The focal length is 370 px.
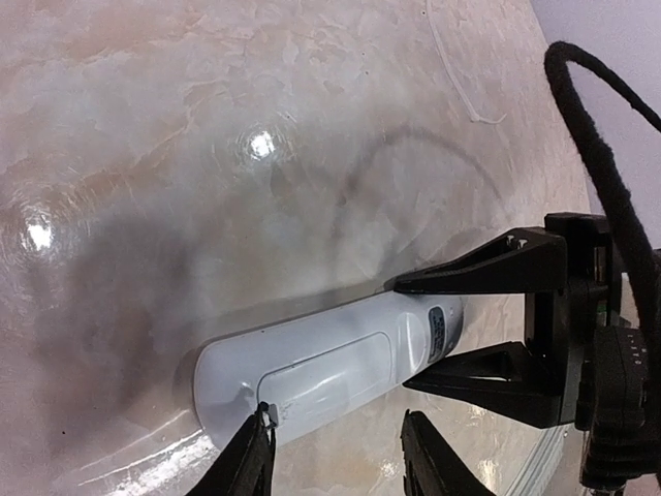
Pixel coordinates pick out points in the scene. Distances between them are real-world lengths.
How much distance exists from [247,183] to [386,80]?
107mm

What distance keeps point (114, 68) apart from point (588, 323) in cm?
20.8

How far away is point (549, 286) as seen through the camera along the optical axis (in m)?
0.130

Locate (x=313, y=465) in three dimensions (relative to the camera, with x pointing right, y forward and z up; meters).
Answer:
(-0.008, 0.147, -0.099)

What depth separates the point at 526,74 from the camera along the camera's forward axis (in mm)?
341

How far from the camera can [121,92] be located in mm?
104

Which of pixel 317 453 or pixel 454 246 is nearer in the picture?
pixel 317 453

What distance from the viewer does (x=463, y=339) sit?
8.77 inches

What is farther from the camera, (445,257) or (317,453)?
(445,257)

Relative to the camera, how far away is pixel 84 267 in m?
0.097

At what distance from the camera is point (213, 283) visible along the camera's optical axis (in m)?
0.124

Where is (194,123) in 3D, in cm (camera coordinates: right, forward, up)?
(-5.0, 12.1, 4.5)

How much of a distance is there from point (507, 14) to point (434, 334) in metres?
0.390

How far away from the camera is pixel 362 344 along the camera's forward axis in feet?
0.449

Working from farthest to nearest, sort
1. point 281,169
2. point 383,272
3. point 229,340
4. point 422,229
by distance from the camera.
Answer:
1. point 422,229
2. point 383,272
3. point 281,169
4. point 229,340

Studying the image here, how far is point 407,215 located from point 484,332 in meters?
0.116

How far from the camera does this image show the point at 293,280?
14.5 centimetres

